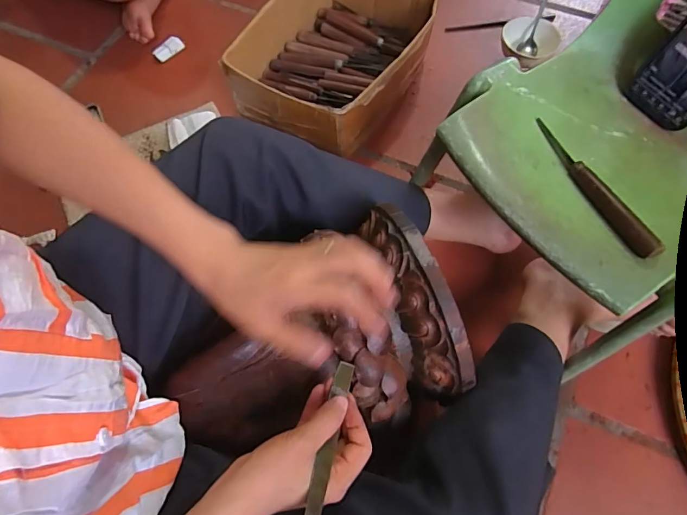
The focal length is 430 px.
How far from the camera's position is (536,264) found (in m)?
0.59

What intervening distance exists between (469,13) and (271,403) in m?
0.85

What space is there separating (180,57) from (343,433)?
0.82m

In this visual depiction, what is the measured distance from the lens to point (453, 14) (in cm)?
88.2

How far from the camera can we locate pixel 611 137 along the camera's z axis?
0.47m

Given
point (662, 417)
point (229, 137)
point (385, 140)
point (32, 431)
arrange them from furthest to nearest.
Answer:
1. point (385, 140)
2. point (662, 417)
3. point (229, 137)
4. point (32, 431)

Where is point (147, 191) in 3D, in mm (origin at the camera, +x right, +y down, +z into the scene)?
(-146, -49, 320)

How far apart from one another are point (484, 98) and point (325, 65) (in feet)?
1.24

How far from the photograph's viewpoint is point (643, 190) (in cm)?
43.3

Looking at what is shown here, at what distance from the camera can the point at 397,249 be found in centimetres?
44.1

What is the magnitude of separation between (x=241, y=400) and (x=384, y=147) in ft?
1.66

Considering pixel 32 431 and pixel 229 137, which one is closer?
pixel 32 431

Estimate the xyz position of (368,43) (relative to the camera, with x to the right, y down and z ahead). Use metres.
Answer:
(0.046, -0.390, 0.780)

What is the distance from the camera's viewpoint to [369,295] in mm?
317

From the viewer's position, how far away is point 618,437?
1.850 feet

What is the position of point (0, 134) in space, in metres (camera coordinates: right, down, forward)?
(-0.240, -0.086, 0.301)

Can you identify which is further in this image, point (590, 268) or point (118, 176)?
point (590, 268)

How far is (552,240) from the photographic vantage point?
403 mm

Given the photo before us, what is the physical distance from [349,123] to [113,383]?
1.576ft

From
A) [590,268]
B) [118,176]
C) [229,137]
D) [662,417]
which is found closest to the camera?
[118,176]

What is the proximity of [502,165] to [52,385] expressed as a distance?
418 millimetres

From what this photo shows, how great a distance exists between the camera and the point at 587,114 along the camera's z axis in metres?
0.48

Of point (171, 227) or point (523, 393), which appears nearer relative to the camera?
point (171, 227)
